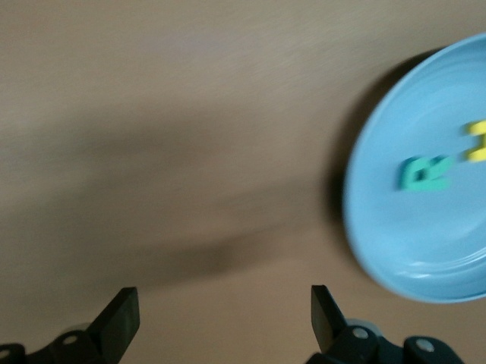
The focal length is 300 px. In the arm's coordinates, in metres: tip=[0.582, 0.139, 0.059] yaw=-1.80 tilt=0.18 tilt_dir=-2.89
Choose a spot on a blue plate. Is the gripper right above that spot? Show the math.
Blue plate: pixel (396, 243)
Where the gripper would land: (222, 239)
Gap right in the picture: about 0.139 m
Gap up in the picture: about -0.010 m
Picture right, in the arm's axes = (cos(yaw), sin(yaw)) = (cos(-1.80), sin(-1.80)) = (-0.227, -0.974)
Picture up, in the arm's axes = (-sin(yaw), cos(yaw)) = (0.974, -0.227)
Move = gap right * picture right + gap up * picture up = 0.139 * (-0.227, -0.974) + (-0.010) * (0.974, -0.227) = (-0.041, -0.133) m
Goal = tip + move = (0.582, 0.139) + (-0.041, -0.133) = (0.541, 0.006) m
Distance to move = sqrt((-0.041)^2 + (-0.133)^2) = 0.139 m
Lined up (within 0.02 m)? 0.139 >= 0.02, so no
